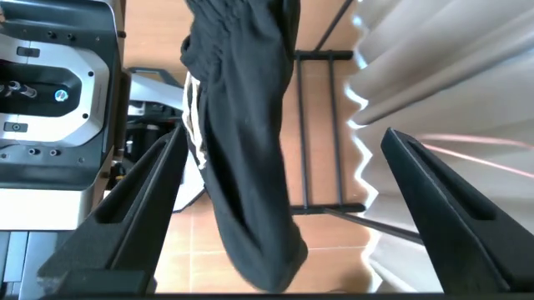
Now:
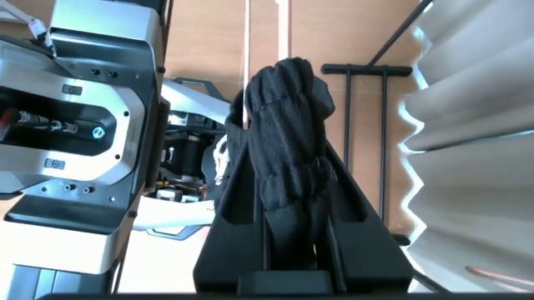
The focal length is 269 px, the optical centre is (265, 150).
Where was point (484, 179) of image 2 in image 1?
[419, 138]
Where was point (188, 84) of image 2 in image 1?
[142, 73]
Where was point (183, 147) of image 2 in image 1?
[142, 136]
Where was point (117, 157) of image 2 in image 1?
[84, 116]
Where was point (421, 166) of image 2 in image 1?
[368, 137]
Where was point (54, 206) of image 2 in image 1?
[18, 170]
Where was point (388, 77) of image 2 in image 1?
[333, 60]
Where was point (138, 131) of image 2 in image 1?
[104, 92]
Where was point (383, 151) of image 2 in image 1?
[335, 128]
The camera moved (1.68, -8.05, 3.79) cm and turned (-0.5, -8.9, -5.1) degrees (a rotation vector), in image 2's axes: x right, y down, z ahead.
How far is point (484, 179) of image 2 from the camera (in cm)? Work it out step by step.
Match in image 1: (419, 138)
Lens distortion: small
With the camera's turn undone = (419, 138) rotated by (0.5, 8.9, 5.1) degrees = (481, 151)
Parallax in y = 151 − 179 = -28 px
Pixels from centre = 151 − 150 = 1 px
Depth = (focal length × move down − pixels from centre × move ahead) ÷ parallax = (269 × (-8.05) − 1 × 3.79) ÷ (-28) = (-2165.45 − 3.79) ÷ (-28) = -2169.24 ÷ (-28) = 77.5 cm
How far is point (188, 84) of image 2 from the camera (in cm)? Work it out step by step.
Match in image 1: (142, 73)
Lens distortion: small
With the camera's turn undone = (142, 73) rotated by (0.5, 8.9, 5.1) degrees = (196, 66)
Parallax in y = 66 − 84 = -18 px
Pixels from centre = 66 − 150 = -84 px
Depth = (focal length × move down − pixels from centre × move ahead) ÷ parallax = (269 × (-8.05) − (-84) × 3.79) ÷ (-18) = (-2165.45 − (-318.36)) ÷ (-18) = -1847.09 ÷ (-18) = 102.6 cm
